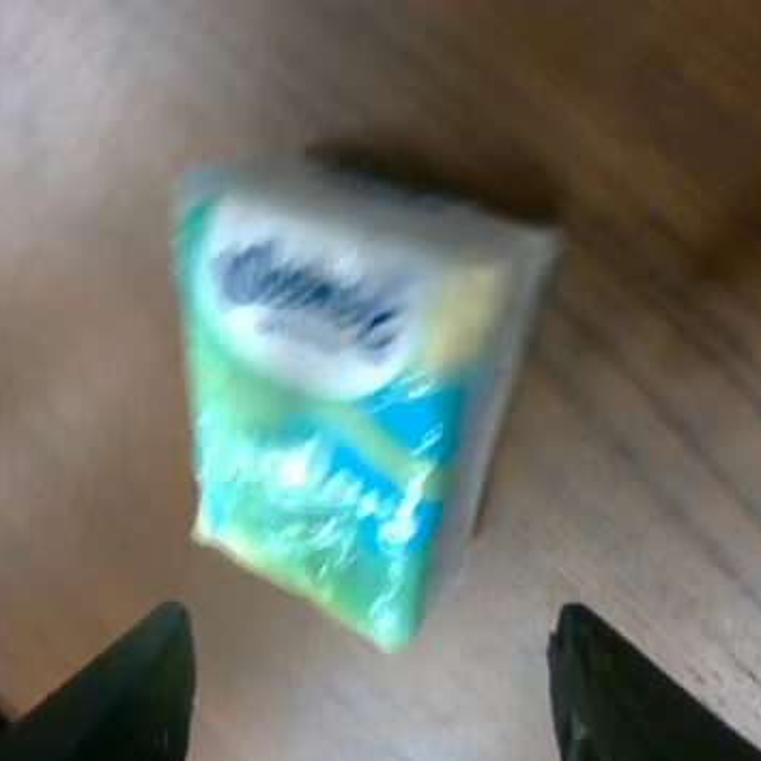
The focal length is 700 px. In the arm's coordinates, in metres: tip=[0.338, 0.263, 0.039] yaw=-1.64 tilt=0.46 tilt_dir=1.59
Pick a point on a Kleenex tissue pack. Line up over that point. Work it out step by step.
Kleenex tissue pack: pixel (362, 286)
Going straight down, the gripper lands at: (408, 575)
Offset right in the image ~ -0.008 m
Offset up in the image ~ 0.045 m
Image right, in the arm's axes = (cos(yaw), sin(yaw)) = (cos(-1.64), sin(-1.64)) = (-0.069, -0.998)
Image up, in the arm's axes = (-sin(yaw), cos(yaw)) = (0.998, -0.069)
Move = offset right * image right + offset up * image up = -0.008 * (-0.069, -0.998) + 0.045 * (0.998, -0.069) = (0.045, 0.005) m
Target = tip + move = (0.338, 0.263) + (0.045, 0.005) = (0.383, 0.268) m
Length of the move = sqrt(0.045**2 + 0.005**2) = 0.045 m
Lined up to begin with (within 0.02 m)? 0.045 >= 0.02, so no
